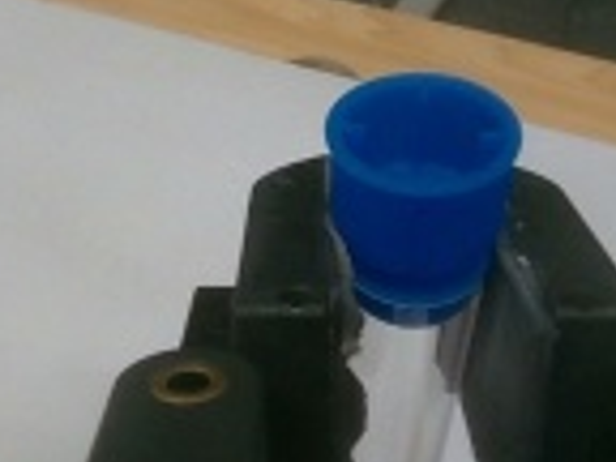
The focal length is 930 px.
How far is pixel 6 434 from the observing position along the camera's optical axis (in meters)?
0.312

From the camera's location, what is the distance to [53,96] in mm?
441

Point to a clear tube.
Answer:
[399, 404]

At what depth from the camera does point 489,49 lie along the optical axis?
0.511 m

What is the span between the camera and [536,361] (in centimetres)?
7.5

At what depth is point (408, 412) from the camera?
92 millimetres

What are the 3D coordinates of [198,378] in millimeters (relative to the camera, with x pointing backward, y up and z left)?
(-71, -11, 8)

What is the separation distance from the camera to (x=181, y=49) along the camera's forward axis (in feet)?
1.541

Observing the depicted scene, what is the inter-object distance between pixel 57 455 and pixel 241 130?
17.6 centimetres

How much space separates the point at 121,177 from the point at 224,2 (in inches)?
7.06

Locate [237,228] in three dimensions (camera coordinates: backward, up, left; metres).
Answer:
(-0.381, 0.001, 0.029)

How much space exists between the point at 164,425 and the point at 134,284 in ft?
0.982

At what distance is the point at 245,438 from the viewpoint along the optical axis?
0.210 ft

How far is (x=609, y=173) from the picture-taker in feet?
1.348

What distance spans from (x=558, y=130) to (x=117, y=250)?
0.209m

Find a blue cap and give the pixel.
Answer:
[425, 190]
